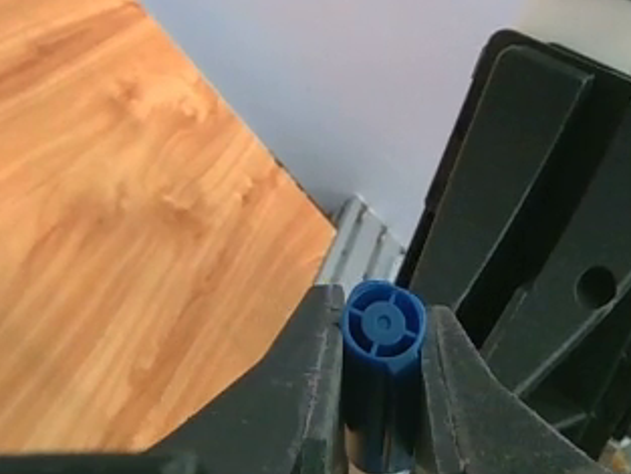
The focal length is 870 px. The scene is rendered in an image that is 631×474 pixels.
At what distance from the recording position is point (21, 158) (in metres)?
0.526

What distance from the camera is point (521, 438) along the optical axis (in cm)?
8.5

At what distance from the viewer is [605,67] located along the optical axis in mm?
192

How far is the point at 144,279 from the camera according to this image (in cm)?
55.1

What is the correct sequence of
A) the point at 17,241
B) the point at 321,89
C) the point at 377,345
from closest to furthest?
1. the point at 377,345
2. the point at 17,241
3. the point at 321,89

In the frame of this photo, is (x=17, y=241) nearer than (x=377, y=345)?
No

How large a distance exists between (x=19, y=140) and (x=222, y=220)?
166mm

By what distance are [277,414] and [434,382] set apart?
0.022m

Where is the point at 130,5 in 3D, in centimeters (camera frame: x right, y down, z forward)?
(-14.8, -18.7, 70.8)

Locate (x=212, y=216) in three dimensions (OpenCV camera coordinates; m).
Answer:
(-0.073, -0.015, 0.642)

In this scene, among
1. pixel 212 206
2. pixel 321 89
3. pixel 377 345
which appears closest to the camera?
pixel 377 345

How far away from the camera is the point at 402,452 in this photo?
5.37 inches

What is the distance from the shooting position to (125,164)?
23.59 inches

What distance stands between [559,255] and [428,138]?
63.3cm

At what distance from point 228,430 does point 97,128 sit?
21.00 inches

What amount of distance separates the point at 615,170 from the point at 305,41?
0.632m

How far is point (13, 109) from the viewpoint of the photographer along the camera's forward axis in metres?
0.540

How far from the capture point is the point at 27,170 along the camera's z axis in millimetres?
524

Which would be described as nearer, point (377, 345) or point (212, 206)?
point (377, 345)

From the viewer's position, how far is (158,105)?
2.181ft

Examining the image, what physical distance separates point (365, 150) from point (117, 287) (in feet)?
1.170

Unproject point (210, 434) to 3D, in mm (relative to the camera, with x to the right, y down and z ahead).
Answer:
(-10, 19, 86)
